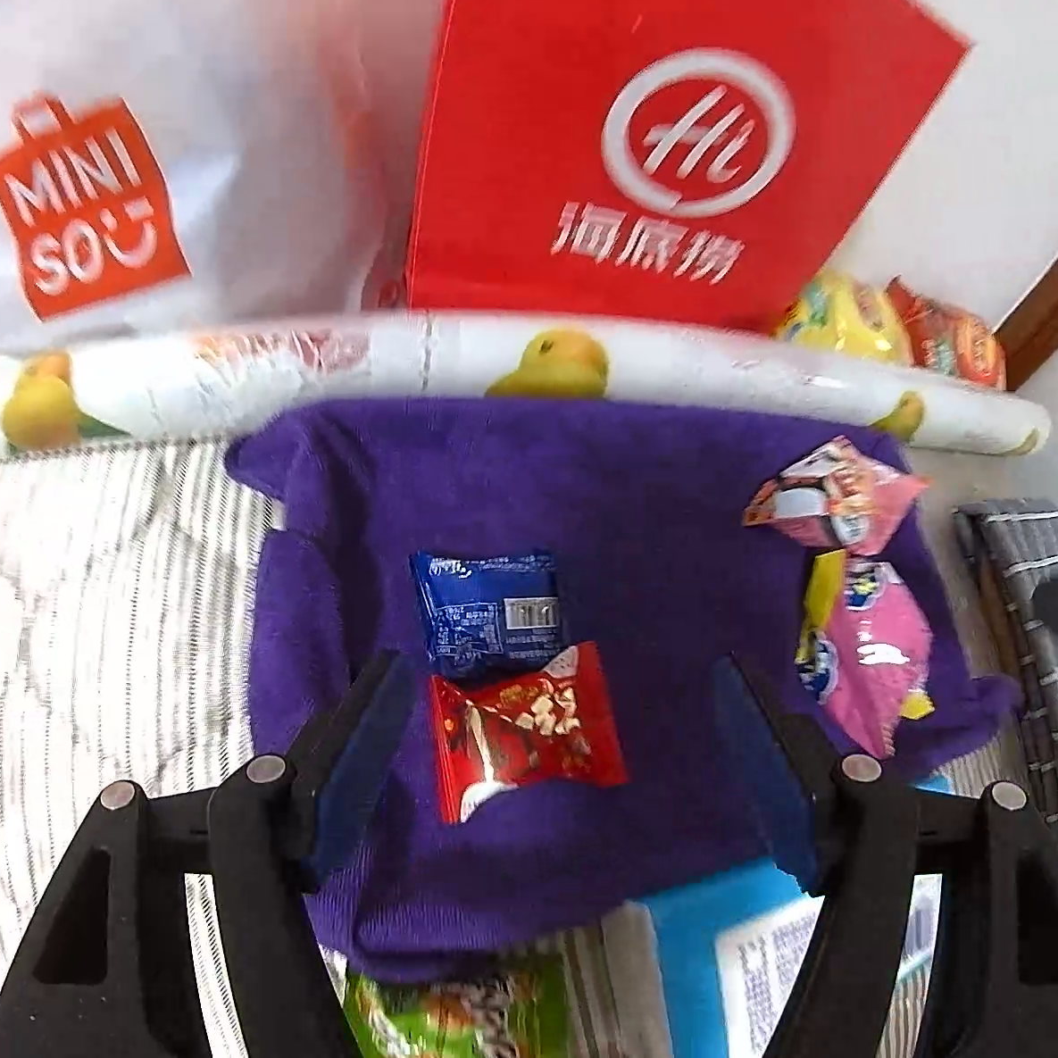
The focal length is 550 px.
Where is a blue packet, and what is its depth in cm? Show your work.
Location: (490, 612)
Opposite edges: (422, 617), (557, 597)
Apparent span = √((557 − 422)² + (617 − 597)²) = 136 px
Real span ≈ 5.4 cm
Distance from the camera = focal length × real span / apparent span = 550 × 5.4 / 136 = 21.8 cm
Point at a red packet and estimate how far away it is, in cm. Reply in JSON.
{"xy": [539, 725], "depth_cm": 18.4}
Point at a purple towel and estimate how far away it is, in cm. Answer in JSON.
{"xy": [634, 495], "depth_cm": 27.0}
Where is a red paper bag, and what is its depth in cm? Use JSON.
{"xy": [673, 92], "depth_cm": 16.5}
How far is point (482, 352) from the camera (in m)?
0.220
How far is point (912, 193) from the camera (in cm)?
33.6
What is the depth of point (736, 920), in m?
0.134
